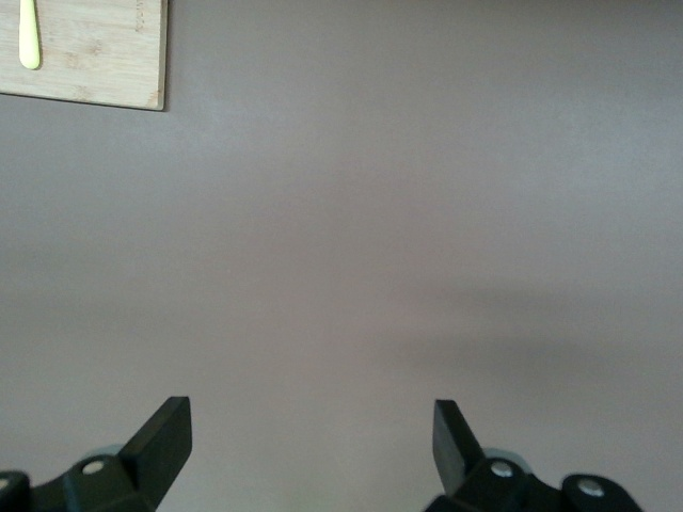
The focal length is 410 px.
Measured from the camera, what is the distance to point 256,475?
2.055 ft

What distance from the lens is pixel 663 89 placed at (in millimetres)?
514

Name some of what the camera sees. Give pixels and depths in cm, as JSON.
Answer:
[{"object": "board", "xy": [96, 53], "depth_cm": 51.2}]

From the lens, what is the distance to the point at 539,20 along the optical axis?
50.4 cm

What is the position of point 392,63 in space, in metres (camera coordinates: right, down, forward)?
(0.060, -0.245, 0.518)

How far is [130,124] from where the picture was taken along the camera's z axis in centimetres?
54.0

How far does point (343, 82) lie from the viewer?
523 millimetres

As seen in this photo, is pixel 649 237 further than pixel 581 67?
Yes

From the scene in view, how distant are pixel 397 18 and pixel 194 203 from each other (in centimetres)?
35.2

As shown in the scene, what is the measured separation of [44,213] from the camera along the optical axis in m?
0.564

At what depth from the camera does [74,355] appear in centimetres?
60.0

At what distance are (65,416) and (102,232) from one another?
0.294m

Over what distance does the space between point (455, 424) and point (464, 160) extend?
0.463 meters

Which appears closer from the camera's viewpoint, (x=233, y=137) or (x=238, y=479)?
(x=233, y=137)

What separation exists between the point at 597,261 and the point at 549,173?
5.48 inches

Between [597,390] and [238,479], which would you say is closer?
[597,390]

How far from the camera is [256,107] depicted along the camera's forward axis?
532 mm

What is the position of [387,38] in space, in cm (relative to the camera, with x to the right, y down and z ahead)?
(5.5, -27.3, 51.3)
